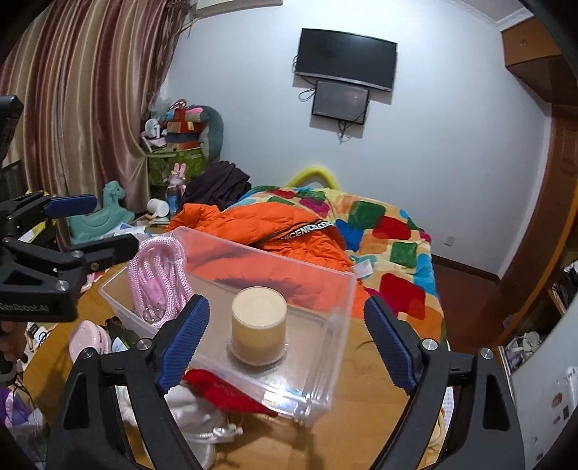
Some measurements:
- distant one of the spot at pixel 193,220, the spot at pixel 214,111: the spot at pixel 214,111
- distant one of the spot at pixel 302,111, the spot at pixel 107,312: the spot at pixel 302,111
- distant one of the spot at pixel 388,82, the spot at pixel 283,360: the spot at pixel 388,82
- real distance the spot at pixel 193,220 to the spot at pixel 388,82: 1596 millimeters
